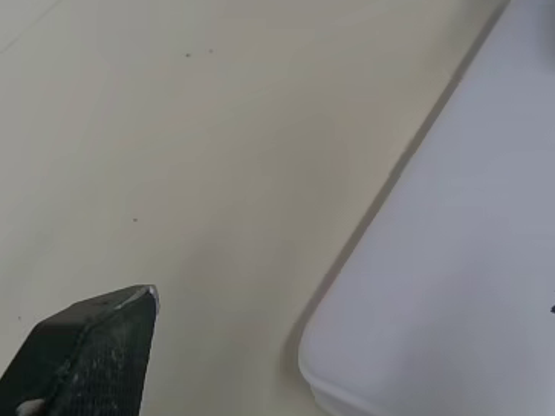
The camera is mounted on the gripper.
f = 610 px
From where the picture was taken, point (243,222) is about 23.0 cm away.
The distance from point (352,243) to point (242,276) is 4.2 cm.
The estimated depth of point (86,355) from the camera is 7.3 cm.
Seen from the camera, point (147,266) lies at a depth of 22.6 cm.
